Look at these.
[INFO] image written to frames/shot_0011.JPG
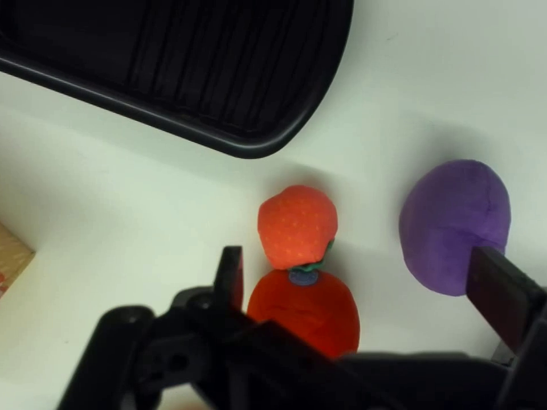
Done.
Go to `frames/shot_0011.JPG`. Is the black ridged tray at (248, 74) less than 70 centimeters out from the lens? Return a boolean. true
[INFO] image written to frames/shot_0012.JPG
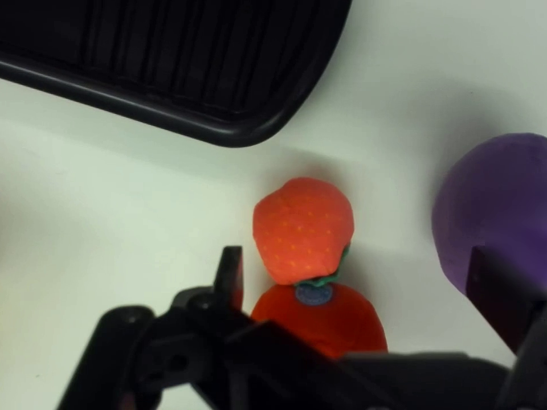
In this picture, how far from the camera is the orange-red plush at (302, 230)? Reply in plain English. The orange-red plush at (302, 230) appears at a camera distance of 21.0 centimeters.
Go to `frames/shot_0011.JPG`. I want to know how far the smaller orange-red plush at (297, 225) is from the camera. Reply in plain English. Seen from the camera, the smaller orange-red plush at (297, 225) lies at a depth of 26.9 centimeters.
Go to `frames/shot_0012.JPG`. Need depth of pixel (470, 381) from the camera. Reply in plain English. Pixel (470, 381) sits 8.8 centimeters from the camera.
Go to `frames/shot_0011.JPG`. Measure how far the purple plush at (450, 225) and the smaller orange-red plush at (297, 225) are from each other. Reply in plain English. The Euclidean distance from the purple plush at (450, 225) to the smaller orange-red plush at (297, 225) measures 9.2 centimeters.
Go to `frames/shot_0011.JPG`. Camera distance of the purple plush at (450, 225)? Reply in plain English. Along the camera's viewing axis, the purple plush at (450, 225) is 22.2 centimeters out.
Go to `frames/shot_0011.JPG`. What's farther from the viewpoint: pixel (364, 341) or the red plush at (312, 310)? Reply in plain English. Between pixel (364, 341) and the red plush at (312, 310), the one lying at greater depth is pixel (364, 341).
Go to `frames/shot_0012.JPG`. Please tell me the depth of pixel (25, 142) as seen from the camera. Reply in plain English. The z-distance from the camera to pixel (25, 142) is 25.4 centimeters.
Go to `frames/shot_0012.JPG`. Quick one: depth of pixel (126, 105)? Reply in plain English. The distance from the camera to pixel (126, 105) is 21.7 centimeters.
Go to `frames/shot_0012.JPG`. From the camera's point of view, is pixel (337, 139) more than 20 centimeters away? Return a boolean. true
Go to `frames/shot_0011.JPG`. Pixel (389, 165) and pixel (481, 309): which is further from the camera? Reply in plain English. Between pixel (389, 165) and pixel (481, 309), the object deeper in the scene is pixel (389, 165).
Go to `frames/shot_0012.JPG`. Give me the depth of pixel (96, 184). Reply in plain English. The distance from the camera to pixel (96, 184) is 25.8 centimeters.
